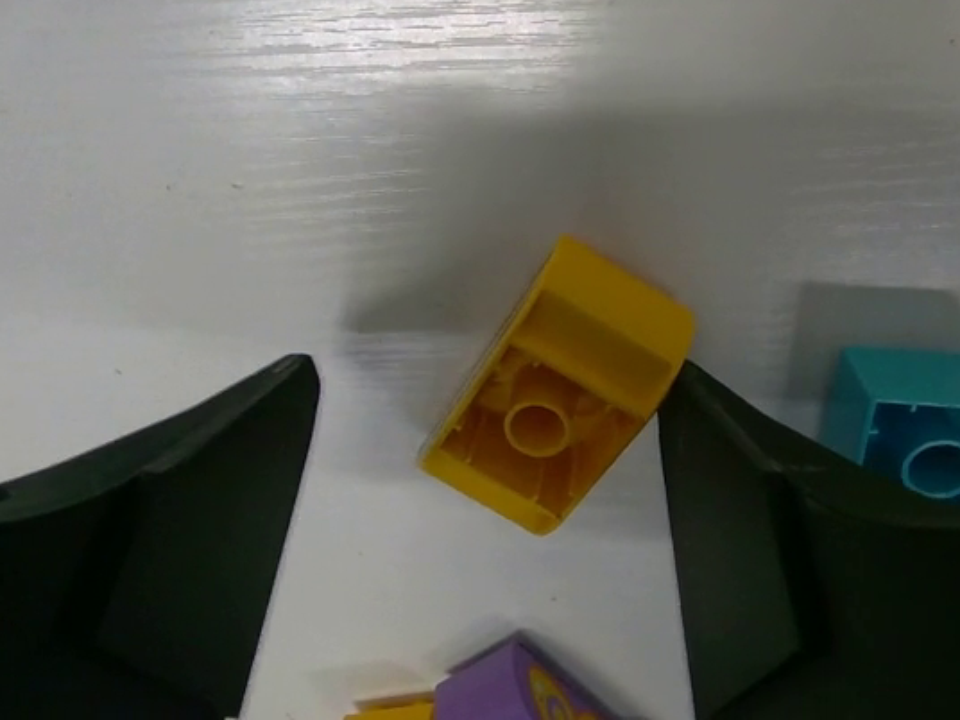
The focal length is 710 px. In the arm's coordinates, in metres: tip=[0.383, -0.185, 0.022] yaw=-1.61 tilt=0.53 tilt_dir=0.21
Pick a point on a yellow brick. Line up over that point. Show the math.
Yellow brick: at (556, 389)
Where the gripper would land: (472, 375)
Error right in the picture ≈ 0.018 m
Error up in the picture ≈ 0.005 m
Picture right, in the arm's axes = (cos(yaw), sin(yaw)) = (cos(-1.61), sin(-1.61)) = (-0.039, -0.999)
Picture up, in the arm's axes = (-sin(yaw), cos(yaw)) = (0.999, -0.039)
Move = error right × picture right + error up × picture up = 0.018 × (-0.039, -0.999) + 0.005 × (0.999, -0.039) = (0.004, -0.018) m
New position = tip + move = (0.383, -0.185) + (0.004, -0.018) = (0.387, -0.203) m
Distance to move = √(0.004² + (-0.018)²) = 0.018 m
Lined up before moving (within 0.02 m)? 0.018 < 0.02, so yes
